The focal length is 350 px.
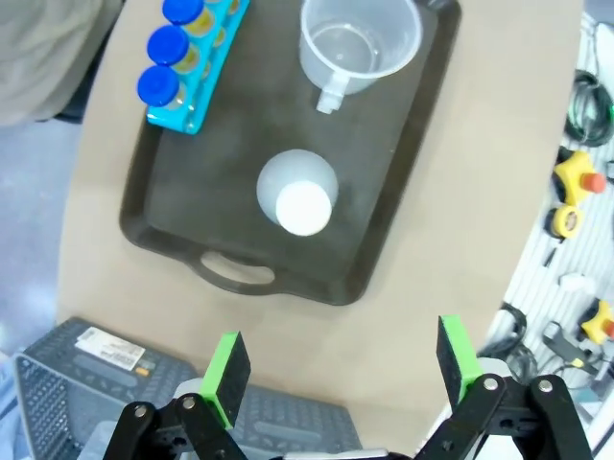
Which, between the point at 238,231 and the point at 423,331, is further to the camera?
the point at 423,331

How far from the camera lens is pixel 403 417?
474 millimetres

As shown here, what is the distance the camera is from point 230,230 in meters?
0.383

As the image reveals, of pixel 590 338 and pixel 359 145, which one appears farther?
pixel 590 338

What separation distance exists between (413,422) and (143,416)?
501 millimetres

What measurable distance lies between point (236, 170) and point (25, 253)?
1584mm

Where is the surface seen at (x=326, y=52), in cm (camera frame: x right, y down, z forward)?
(1.8, -19.8, 34.1)

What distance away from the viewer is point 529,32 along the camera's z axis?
0.346 m

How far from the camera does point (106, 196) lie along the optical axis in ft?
1.202

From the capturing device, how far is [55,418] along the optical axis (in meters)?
0.386

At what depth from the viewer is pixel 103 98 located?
1.105 feet

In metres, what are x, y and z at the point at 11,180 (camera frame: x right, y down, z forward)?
(-1.399, -0.259, 1.190)

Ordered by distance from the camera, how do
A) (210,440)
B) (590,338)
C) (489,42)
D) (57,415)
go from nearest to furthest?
(210,440)
(489,42)
(57,415)
(590,338)

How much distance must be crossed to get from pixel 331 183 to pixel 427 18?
0.234 meters

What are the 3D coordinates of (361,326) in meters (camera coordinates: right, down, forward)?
(0.065, 0.114, 0.428)

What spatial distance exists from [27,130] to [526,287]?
6.177 ft

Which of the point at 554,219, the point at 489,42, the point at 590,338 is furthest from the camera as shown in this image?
the point at 590,338

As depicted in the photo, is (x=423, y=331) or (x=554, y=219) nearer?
(x=423, y=331)

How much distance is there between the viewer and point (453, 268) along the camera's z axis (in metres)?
0.419

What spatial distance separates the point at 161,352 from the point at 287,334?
6.71 inches

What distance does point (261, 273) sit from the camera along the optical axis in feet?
1.307

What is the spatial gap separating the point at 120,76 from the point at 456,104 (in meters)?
0.395

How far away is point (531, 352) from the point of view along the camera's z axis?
604 mm
